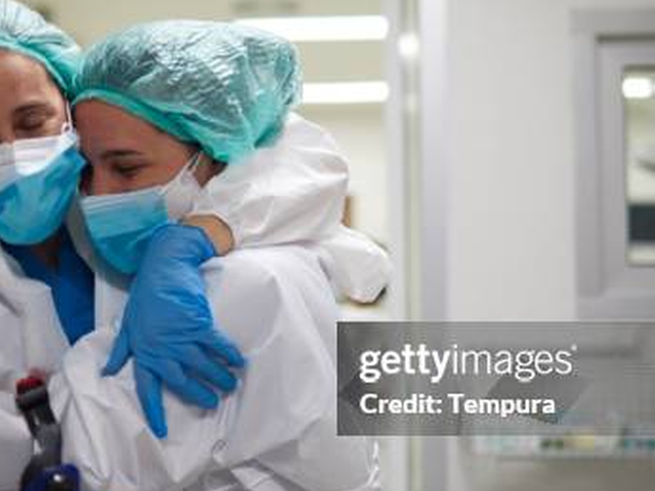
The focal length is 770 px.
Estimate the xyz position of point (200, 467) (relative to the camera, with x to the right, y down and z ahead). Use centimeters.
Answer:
(-13, 23, 77)

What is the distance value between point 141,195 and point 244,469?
12.4 inches

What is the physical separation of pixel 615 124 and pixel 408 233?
36cm

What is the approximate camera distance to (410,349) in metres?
0.92

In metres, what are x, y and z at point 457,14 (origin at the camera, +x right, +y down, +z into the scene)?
(0.20, -0.37, 1.27)

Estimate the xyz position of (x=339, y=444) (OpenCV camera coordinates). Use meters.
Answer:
(0.01, 0.21, 0.83)

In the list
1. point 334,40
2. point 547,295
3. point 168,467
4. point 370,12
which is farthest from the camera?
point 334,40

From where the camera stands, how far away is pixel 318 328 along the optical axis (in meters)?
0.85

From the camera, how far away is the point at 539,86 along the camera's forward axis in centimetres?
127

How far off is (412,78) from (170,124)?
0.56 m

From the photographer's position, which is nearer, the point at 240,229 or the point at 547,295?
the point at 240,229

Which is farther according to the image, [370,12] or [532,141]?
[370,12]

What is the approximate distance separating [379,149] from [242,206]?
3928mm

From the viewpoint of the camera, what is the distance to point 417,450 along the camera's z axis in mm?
1252

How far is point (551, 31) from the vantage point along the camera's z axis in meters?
1.27

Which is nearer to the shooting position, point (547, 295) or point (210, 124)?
point (210, 124)

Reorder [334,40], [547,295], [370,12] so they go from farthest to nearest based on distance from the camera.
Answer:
[334,40]
[370,12]
[547,295]

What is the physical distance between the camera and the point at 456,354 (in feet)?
3.04

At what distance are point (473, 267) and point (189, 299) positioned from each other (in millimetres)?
619

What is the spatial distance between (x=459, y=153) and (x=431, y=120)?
0.23ft

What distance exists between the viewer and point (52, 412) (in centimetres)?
76

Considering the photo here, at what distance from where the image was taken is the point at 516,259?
1266 millimetres

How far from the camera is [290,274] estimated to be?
0.83m
